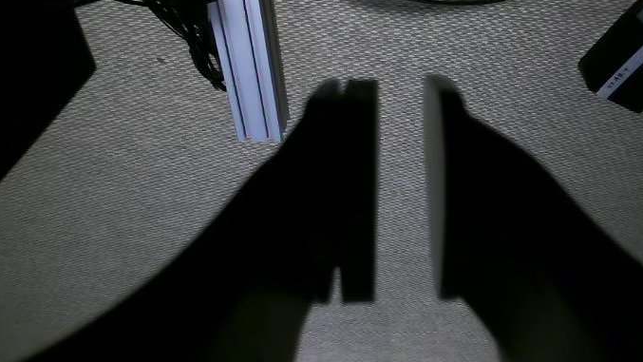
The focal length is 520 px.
- distance from camera to pixel [96, 215]: 97.5 centimetres
- pixel [159, 107] depth estimate: 80.7 centimetres
- pixel [184, 132] camera depth: 83.3 centimetres
- the aluminium frame post at pixel [252, 60] range from camera: 69.3 centimetres
- pixel [391, 256] camera range: 95.0 centimetres
- estimated depth of pixel [397, 286]: 100.7 centimetres
- deeper object, pixel [438, 321] vs pixel [206, 165]: Pixel [438, 321]
